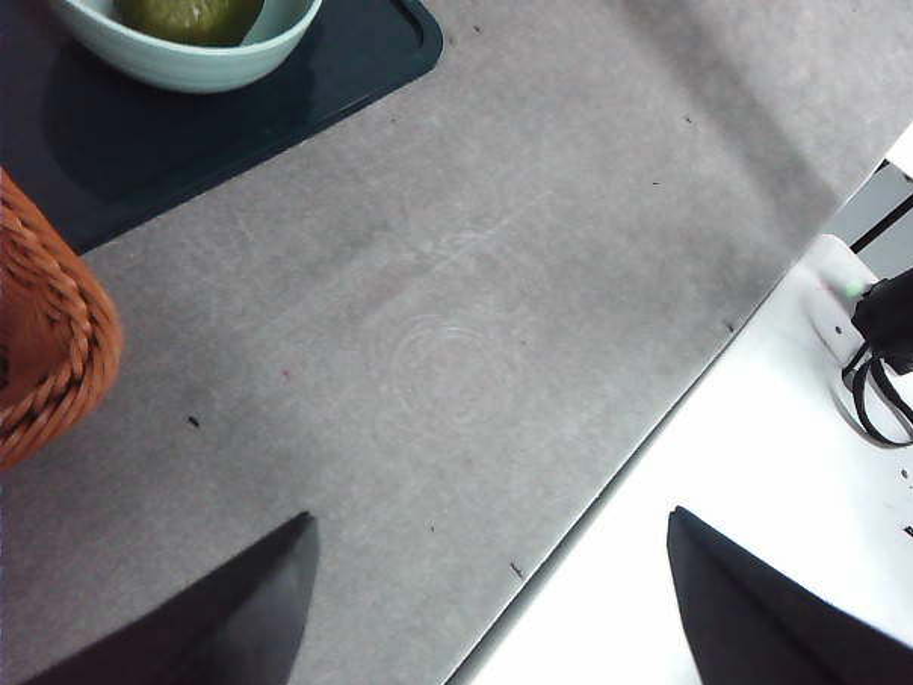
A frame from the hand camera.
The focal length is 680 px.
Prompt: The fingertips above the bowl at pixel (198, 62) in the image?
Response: no

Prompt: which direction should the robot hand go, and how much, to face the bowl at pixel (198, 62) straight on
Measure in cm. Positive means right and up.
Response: [-12.5, 8.8]

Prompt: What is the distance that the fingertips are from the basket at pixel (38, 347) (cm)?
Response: 20.0

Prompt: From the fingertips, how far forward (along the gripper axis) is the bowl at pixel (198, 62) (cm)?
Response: 20.9

